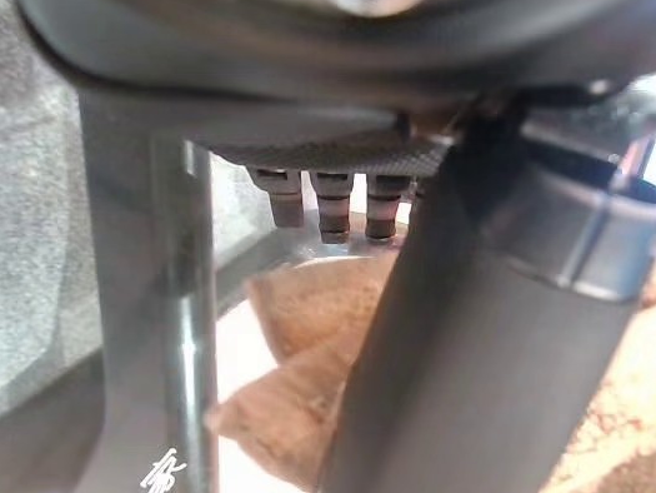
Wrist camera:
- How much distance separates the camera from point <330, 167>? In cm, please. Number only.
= 8.1
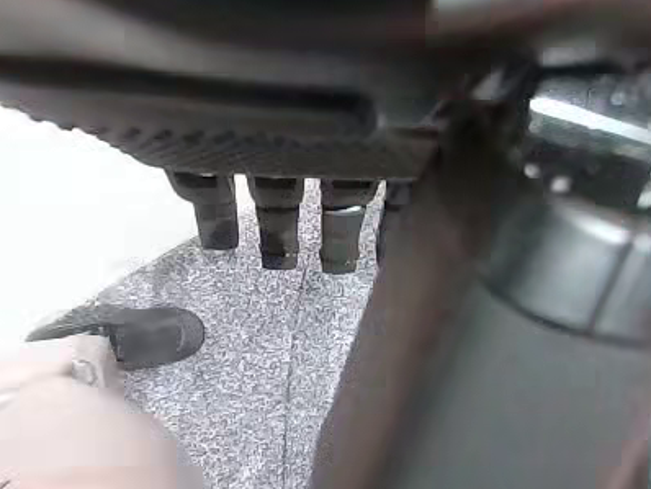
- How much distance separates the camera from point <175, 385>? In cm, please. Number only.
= 56.8
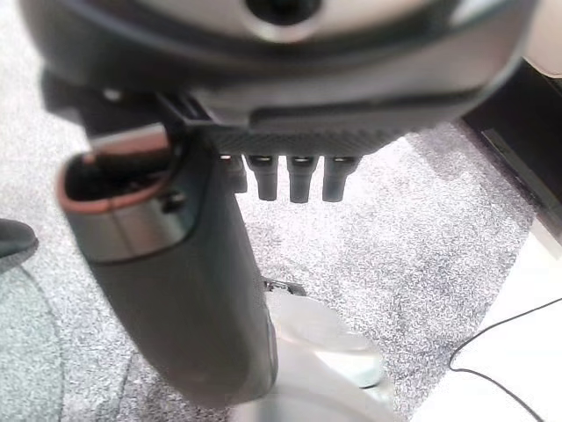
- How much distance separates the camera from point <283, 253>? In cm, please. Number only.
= 52.7
